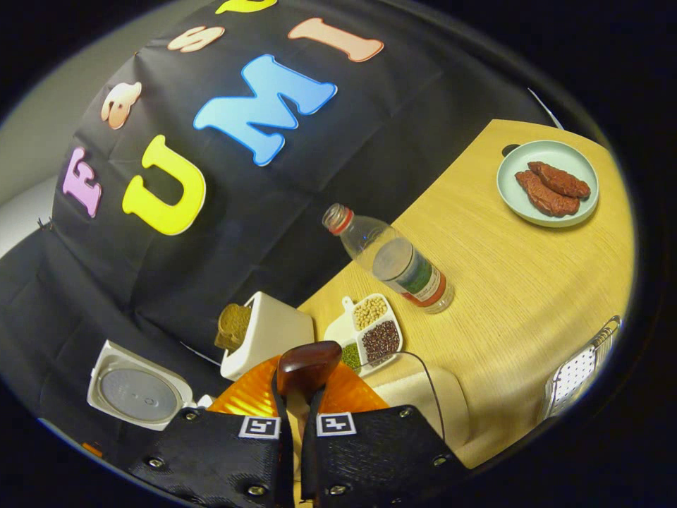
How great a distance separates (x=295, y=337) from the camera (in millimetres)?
442

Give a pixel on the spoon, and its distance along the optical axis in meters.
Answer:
(307, 363), 0.085 meters

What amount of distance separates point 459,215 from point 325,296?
404mm

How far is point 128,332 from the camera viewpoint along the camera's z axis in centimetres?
57.3

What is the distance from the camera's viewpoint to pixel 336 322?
0.47m

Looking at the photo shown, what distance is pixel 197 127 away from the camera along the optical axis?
19.03 inches

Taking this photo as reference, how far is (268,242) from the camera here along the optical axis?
26.47 inches

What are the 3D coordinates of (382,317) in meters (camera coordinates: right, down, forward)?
(0.080, 0.124, 0.380)

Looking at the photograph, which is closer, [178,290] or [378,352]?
[378,352]

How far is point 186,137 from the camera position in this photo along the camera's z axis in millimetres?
494

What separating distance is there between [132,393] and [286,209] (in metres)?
0.72

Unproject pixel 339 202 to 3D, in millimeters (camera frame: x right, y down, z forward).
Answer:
(6, -164, 633)

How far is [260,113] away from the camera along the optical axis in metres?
0.49

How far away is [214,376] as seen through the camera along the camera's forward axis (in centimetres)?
73.8

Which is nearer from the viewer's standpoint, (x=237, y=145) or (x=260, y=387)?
(x=260, y=387)

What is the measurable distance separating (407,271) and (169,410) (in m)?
0.66

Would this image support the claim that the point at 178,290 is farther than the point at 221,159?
Yes

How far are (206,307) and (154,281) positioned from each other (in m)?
0.23
